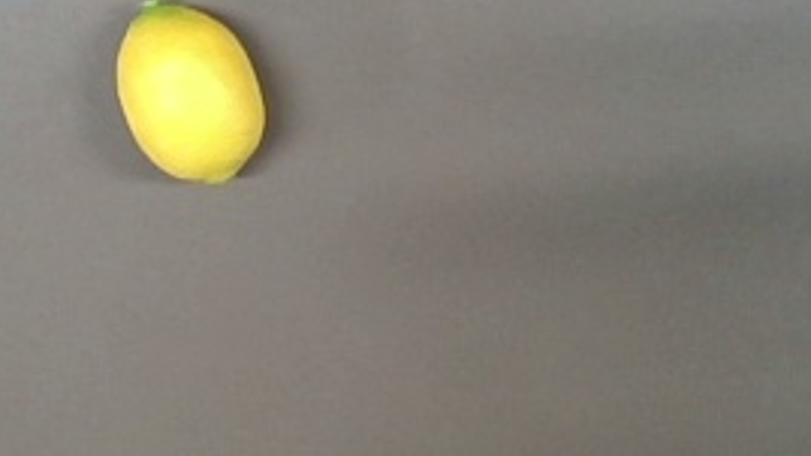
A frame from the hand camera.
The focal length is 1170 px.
**Is the width of the lemon shorter than 3cm?**
No

**Is it left or right that the lemon needs to move in order to be horizontally centred in the image?**
Right

